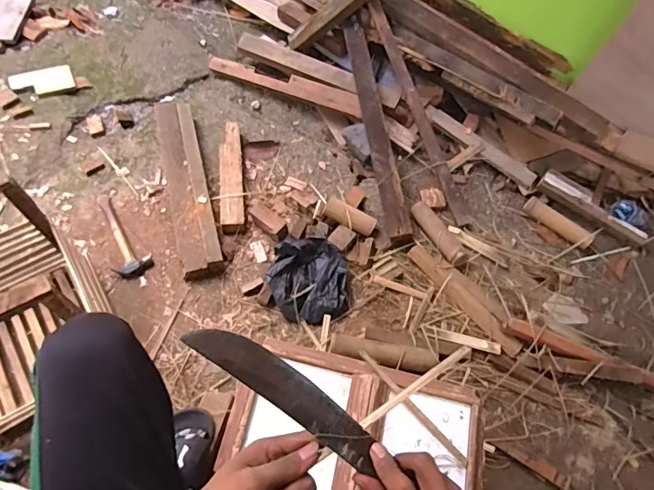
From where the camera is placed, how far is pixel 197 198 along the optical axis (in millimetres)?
1158

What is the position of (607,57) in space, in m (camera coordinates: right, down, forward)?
(0.784, -0.524, 1.268)

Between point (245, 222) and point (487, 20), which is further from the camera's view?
point (487, 20)

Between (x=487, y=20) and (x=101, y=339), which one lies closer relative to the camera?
(x=101, y=339)

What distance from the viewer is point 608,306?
1128 millimetres

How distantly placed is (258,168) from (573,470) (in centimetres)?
104.1

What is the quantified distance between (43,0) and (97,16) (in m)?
0.197

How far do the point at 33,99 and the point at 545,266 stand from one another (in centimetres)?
155.4

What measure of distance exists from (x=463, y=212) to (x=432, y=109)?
0.364 m

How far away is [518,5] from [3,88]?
1.616 metres

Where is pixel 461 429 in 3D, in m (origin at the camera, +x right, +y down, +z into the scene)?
(0.205, 0.282, 0.693)

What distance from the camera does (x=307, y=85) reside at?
54.55 inches

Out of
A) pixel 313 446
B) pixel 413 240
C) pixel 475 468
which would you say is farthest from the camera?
pixel 413 240

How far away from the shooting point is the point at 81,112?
1.396 metres

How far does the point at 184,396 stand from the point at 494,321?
72.4 centimetres

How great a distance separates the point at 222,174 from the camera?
1.231 meters

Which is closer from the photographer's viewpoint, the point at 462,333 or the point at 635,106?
the point at 462,333

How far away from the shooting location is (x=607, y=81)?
4.204 feet

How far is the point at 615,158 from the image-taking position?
47.07 inches

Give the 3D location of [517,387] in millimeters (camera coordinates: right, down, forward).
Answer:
(422, 316, 1006)

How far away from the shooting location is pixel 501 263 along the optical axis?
115.2 cm

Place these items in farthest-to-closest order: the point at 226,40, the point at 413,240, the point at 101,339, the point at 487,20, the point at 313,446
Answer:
the point at 226,40 → the point at 487,20 → the point at 413,240 → the point at 101,339 → the point at 313,446

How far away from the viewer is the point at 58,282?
3.443ft
